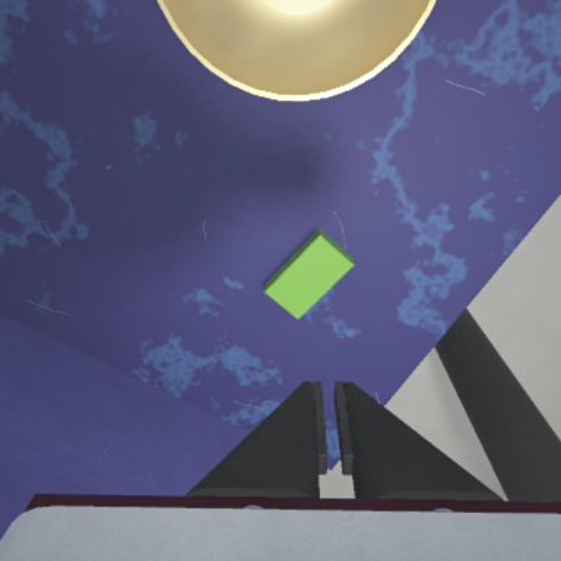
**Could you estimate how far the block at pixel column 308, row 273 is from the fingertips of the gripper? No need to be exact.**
About 9 inches straight-line.

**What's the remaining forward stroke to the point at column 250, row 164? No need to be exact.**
10 inches.

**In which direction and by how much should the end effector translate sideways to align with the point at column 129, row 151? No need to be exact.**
About 5 inches to the left.

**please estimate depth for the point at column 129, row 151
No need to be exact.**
Estimated at 14 inches.

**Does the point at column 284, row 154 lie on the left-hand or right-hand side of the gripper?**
I'd say left.

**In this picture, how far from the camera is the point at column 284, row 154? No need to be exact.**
Its depth is about 14 inches.

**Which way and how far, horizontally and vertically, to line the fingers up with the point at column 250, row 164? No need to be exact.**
Move 2 inches to the left and 1 inch up.

